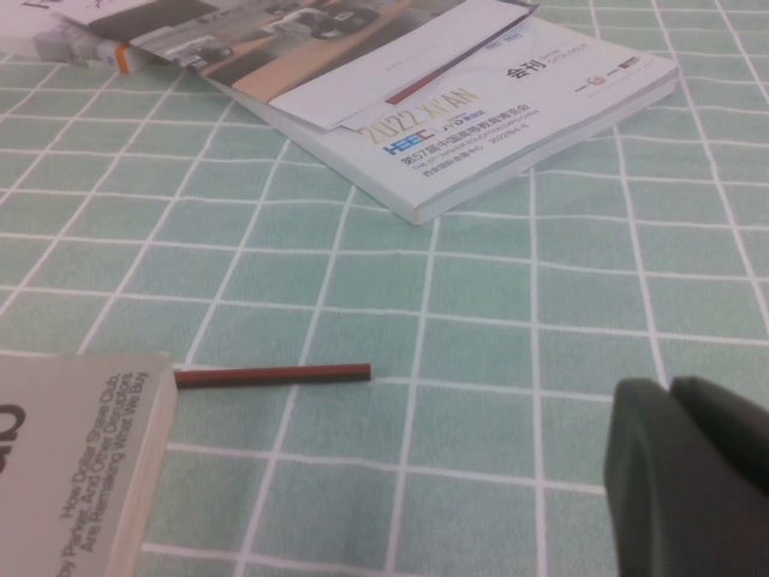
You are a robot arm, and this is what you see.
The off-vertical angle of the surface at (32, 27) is 84 deg.
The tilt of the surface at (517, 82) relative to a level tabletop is 1 deg.
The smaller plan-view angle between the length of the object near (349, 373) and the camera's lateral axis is 2 deg.
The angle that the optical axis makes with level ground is 41 deg.
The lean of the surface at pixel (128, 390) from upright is 88 deg.
